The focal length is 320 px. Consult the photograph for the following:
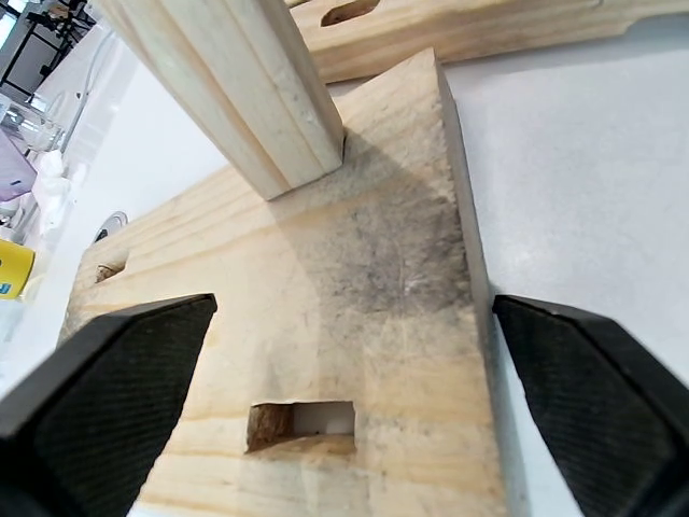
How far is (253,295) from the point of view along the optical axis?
12.8 centimetres

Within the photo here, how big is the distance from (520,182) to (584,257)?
3.3 centimetres

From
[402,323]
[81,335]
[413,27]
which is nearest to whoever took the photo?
[81,335]

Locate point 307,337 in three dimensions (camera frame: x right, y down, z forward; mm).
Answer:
(-15, 19, 109)

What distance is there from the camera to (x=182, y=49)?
0.313 feet

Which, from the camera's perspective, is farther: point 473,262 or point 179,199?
point 179,199

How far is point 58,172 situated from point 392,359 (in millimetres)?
549

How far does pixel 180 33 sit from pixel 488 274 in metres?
0.12

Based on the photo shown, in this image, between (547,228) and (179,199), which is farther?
(179,199)

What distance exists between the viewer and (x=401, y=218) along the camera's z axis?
0.10 m

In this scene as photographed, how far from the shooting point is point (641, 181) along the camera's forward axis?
97mm

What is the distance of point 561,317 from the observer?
6.9 cm

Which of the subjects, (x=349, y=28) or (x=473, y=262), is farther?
(x=349, y=28)

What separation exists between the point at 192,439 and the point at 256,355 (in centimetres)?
4.1

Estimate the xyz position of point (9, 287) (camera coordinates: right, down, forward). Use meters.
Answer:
(-0.399, 0.007, 0.375)

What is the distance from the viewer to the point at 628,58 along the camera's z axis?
4.22 inches

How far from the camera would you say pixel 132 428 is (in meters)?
0.06

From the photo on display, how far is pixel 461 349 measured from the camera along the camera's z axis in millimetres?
83

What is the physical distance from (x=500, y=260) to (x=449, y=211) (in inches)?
1.15

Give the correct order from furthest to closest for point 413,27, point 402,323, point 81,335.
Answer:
point 413,27
point 402,323
point 81,335

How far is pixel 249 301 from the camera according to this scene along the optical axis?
129mm

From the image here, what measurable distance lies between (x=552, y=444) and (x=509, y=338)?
2.5 cm

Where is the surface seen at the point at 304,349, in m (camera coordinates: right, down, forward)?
(-0.016, 0.023, 0.108)
